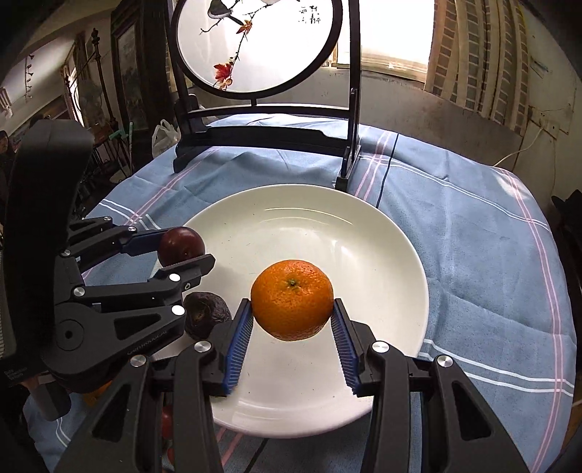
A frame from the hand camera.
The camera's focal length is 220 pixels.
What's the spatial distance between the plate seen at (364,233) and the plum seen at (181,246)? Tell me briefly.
About 17.7 cm, straight-line.
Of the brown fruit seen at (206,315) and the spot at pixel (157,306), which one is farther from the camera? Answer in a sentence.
It's the brown fruit seen at (206,315).
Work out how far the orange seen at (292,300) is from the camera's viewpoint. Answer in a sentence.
That's 10.2 cm.
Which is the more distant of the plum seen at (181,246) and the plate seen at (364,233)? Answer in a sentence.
That would be the plate.
